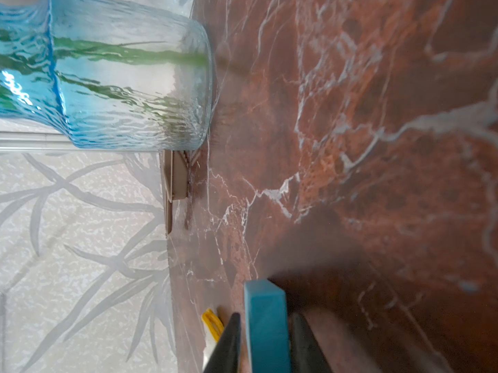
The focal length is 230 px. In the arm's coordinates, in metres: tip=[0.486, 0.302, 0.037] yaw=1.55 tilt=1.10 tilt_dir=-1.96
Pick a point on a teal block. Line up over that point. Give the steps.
Teal block: at (266, 336)
Going straight down, the gripper lands at: (266, 321)
Error right in the image ≈ 0.005 m
Error up in the image ≈ -0.001 m
Image right, in the arm's axes = (cos(yaw), sin(yaw)) = (cos(1.55), sin(1.55)) = (0.021, 1.000)
Image up, in the arm's axes = (-sin(yaw), cos(yaw)) = (-1.000, 0.021)
Move = error right × image right + error up × image up = 0.005 × (0.021, 1.000) + (-0.001) × (-1.000, 0.021) = (0.001, 0.005) m
Target = tip + move = (0.486, 0.302) + (0.001, 0.005) = (0.487, 0.307) m
Distance to move = √(0.001² + 0.005²) = 0.005 m
Already lined up (within 0.02 m)? 0.005 < 0.02, so yes
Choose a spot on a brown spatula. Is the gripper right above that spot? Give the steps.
Brown spatula: at (174, 177)
Going straight down, the gripper lands at: (266, 321)
Error right in the image ≈ -0.258 m
Error up in the image ≈ 0.036 m
Image right, in the arm's axes = (cos(yaw), sin(yaw)) = (cos(1.55), sin(1.55)) = (0.021, 1.000)
Image up, in the arm's axes = (-sin(yaw), cos(yaw)) = (-1.000, 0.021)
Move = error right × image right + error up × image up = -0.258 × (0.021, 1.000) + 0.036 × (-1.000, 0.021) = (-0.041, -0.257) m
Target = tip + move = (0.486, 0.302) + (-0.041, -0.257) = (0.445, 0.045) m
Distance to move = √((-0.041)² + (-0.257)²) = 0.260 m
Lined up (within 0.02 m)? 0.260 ≥ 0.02, so no
